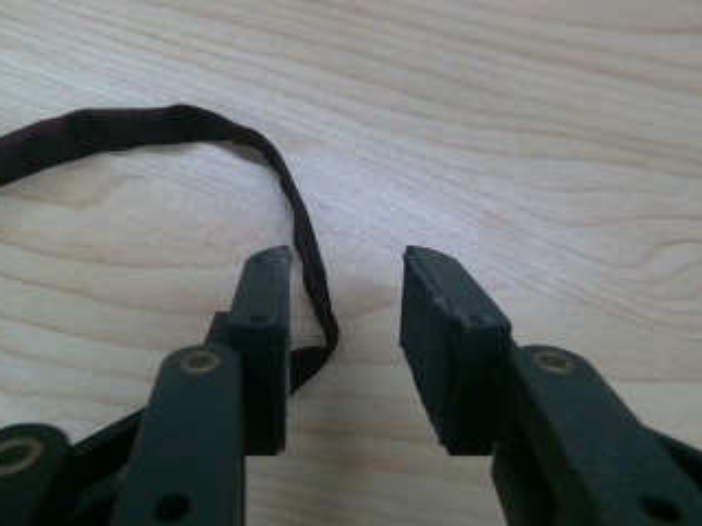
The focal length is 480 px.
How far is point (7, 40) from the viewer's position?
0.421 feet

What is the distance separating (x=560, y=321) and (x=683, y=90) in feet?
0.250

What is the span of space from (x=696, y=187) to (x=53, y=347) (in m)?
0.186

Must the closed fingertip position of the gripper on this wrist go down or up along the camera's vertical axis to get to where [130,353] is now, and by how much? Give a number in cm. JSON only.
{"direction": "down", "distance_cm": 1.9}

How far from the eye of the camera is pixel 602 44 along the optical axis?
0.144m

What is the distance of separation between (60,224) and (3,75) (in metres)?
0.047

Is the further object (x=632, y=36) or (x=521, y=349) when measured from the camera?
(x=632, y=36)

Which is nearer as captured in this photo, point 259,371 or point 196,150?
point 259,371

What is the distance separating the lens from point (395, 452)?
0.131 meters

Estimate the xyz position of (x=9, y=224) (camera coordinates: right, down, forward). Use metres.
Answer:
(-0.095, -0.011, 0.125)

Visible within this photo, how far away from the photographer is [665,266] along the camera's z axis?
0.141m

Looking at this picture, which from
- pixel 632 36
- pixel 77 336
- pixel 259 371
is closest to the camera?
pixel 259 371

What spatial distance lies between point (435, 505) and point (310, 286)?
0.224ft

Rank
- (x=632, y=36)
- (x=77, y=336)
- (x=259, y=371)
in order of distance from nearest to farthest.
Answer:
1. (x=259, y=371)
2. (x=77, y=336)
3. (x=632, y=36)

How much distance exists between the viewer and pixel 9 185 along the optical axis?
12.6 centimetres

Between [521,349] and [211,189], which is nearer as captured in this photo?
[521,349]

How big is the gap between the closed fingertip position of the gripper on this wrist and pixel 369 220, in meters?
0.029

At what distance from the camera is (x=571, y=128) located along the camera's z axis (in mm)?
141

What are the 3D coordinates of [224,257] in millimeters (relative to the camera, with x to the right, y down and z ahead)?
(-35, -2, 130)

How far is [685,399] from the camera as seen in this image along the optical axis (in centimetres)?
13.9

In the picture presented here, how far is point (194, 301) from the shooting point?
128 mm

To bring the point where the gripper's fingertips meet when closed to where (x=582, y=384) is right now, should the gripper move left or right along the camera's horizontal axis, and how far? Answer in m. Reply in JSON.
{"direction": "right", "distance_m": 0.032}

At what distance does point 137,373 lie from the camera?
0.411 feet

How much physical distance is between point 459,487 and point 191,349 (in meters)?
0.094

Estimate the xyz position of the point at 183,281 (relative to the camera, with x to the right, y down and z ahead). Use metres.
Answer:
(-0.046, 0.005, 0.128)

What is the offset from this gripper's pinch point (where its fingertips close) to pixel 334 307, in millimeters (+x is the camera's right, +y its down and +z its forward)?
(-4, 6, 19)

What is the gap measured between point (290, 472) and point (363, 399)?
0.028 m
